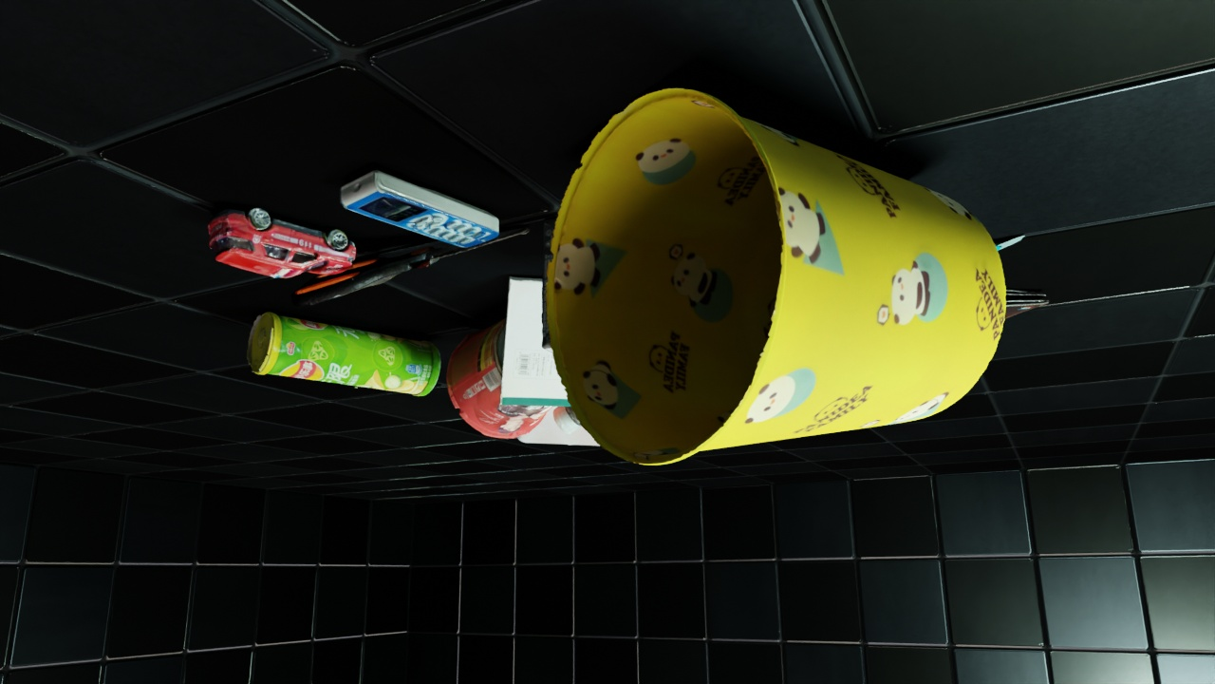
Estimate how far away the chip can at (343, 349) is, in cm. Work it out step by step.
Edges: (247, 340), (441, 367)
Physical size across the line of sight ~ 23.4 cm
Size in the image = sqrt((441 - 247)**2 + (367 - 340)**2) = 196 px
Focal length ~ 870 px
Distance from the camera = focal length * physical size / size in the image = 870 * 23.4 / 196 = 103.9 cm
